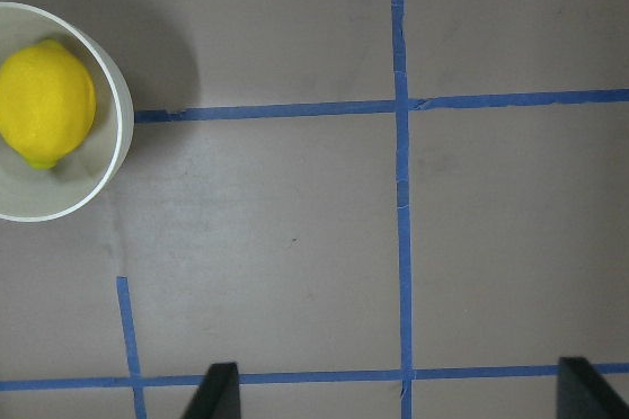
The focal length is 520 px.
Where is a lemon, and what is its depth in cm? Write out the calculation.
Location: (44, 103)
Endpoints: (5, 140), (83, 62)
Size in pixels = sqrt((83 - 5)^2 + (140 - 62)^2) = 110 px
Actual size ≈ 7.8 cm
Depth = focal length * actual size / size in pixels = 520 * 7.8 / 110 = 36.9 cm
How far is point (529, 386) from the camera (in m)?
0.469
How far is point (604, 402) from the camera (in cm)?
11.9
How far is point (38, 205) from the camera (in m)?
0.383
